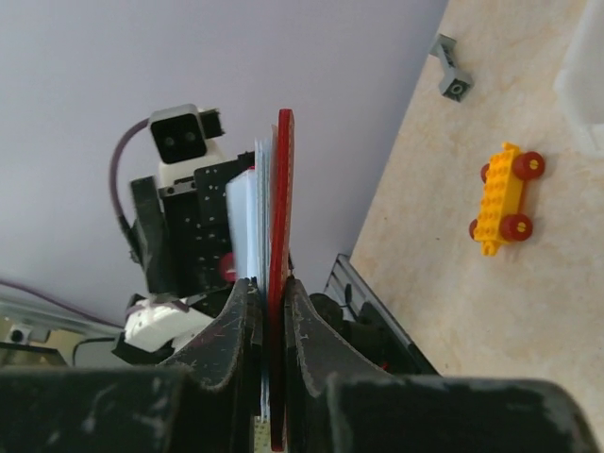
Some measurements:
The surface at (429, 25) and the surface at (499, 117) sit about 376 millimetres from each other.
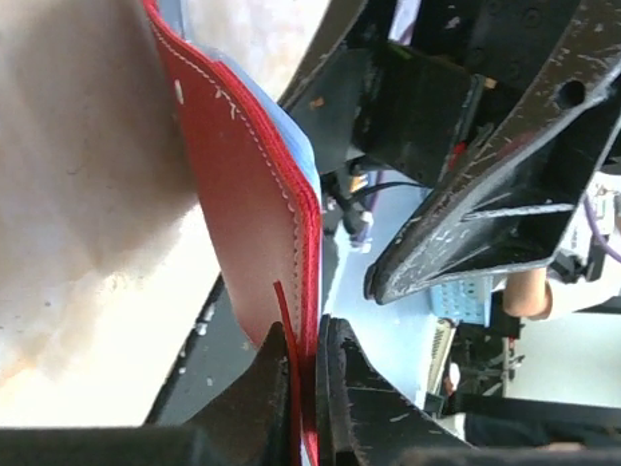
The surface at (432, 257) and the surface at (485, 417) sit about 4727 millimetres from each other.
